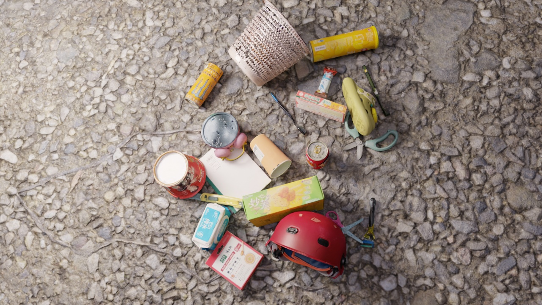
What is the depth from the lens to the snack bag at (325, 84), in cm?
123.4
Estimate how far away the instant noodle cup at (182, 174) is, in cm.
115.7
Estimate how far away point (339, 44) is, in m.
1.202
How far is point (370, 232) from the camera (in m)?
1.091
